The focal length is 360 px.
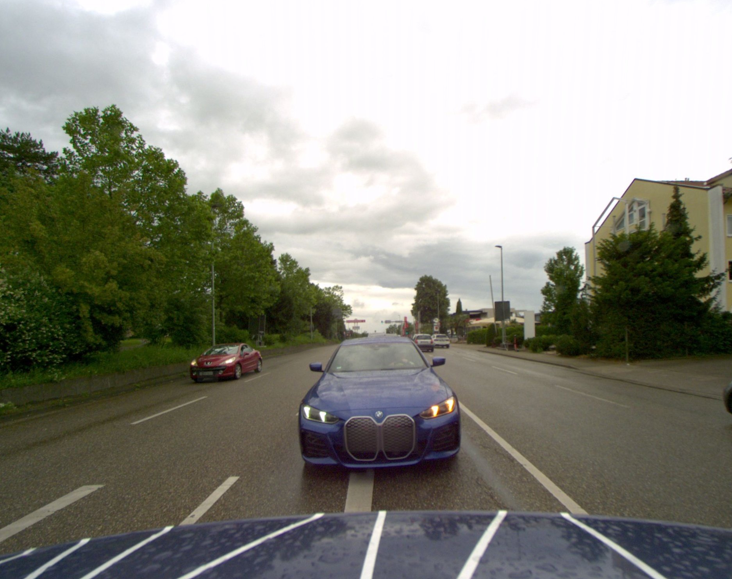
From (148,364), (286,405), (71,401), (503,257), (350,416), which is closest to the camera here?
(350,416)

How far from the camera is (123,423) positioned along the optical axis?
7537 millimetres

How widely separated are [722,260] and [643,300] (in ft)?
50.8

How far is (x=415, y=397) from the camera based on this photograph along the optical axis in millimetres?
3980

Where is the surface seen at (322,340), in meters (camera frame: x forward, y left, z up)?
(55.28, 6.57, -8.07)

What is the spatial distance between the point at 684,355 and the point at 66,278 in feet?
73.9

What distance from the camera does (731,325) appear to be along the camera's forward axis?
14.4m

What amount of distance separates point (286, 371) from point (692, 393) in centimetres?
1506

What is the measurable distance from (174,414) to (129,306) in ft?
18.7

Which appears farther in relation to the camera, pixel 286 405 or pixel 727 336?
pixel 727 336

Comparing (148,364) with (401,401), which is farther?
(148,364)

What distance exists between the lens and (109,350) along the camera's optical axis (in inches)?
507

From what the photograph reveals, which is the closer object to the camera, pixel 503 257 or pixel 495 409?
pixel 495 409

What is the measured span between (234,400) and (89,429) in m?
3.13

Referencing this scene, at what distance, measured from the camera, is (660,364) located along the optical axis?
1381 centimetres

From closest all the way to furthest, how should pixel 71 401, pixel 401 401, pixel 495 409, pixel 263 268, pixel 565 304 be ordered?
pixel 401 401 < pixel 495 409 < pixel 71 401 < pixel 263 268 < pixel 565 304

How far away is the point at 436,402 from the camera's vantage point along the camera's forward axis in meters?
3.81

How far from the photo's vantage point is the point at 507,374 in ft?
42.6

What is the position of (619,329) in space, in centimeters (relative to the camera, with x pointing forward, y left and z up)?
(1472, -1103, -176)

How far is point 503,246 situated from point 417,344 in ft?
38.3

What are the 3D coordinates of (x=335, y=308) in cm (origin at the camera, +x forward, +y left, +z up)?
(7129, 569, -408)

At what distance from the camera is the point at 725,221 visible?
927 inches

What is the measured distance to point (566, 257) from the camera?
43124 millimetres
